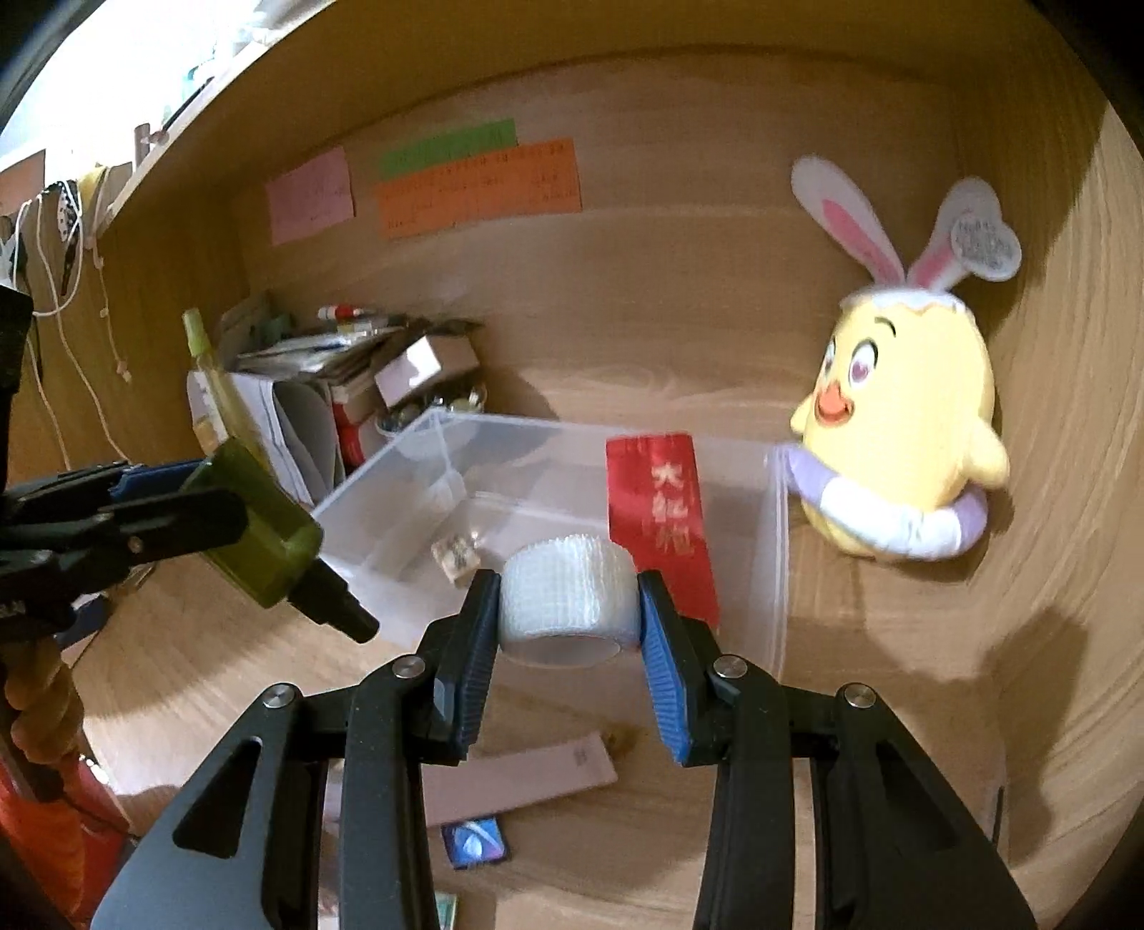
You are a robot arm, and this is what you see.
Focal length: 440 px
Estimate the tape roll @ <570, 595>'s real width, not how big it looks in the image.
That'd be about 0.034 metres.
